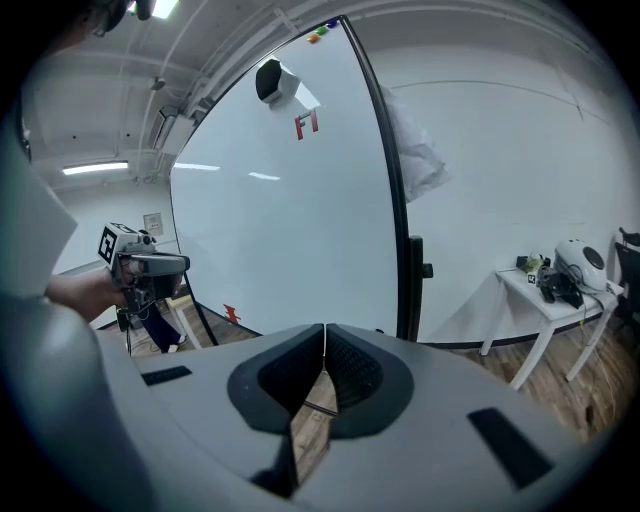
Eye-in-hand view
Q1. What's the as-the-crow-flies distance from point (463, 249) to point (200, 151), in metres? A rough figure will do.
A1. 1.24 metres

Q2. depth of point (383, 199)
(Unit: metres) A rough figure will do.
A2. 0.23 metres

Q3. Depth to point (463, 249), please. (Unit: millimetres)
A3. 577 millimetres

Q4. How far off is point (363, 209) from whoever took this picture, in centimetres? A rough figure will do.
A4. 25 centimetres

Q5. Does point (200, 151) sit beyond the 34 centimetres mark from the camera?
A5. yes

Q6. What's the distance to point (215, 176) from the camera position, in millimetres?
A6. 411 millimetres

